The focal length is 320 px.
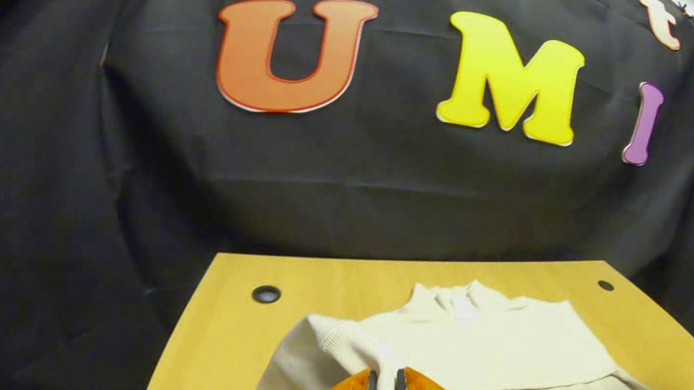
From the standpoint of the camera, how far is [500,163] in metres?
0.608

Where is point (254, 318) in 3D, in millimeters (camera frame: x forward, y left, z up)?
(441, 152, -212)

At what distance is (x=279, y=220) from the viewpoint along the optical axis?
25.23 inches

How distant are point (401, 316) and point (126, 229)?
0.622 metres

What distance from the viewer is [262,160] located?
0.595m

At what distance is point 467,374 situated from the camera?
31.8cm

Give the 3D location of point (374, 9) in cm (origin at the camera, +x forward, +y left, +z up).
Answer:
(50.3, -3.4, 41.2)

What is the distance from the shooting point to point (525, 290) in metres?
0.559

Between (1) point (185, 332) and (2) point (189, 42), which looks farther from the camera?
(2) point (189, 42)

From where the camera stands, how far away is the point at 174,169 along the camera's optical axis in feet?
1.915

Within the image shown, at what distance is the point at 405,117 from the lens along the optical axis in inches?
22.72

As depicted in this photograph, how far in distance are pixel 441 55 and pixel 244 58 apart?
0.371 metres

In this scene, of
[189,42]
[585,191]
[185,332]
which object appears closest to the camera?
[185,332]

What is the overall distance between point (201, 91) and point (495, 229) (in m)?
0.724

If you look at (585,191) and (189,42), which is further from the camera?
(585,191)

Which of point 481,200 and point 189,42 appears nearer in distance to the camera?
point 189,42

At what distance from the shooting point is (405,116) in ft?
1.892

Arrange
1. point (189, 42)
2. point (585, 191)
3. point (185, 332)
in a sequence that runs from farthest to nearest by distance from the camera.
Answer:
point (585, 191) → point (189, 42) → point (185, 332)

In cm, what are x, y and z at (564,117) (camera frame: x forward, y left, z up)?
(57.0, -48.1, 22.7)

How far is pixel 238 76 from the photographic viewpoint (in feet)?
1.762

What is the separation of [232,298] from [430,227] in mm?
436

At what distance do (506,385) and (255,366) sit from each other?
0.337m

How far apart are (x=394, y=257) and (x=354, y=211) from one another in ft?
0.519
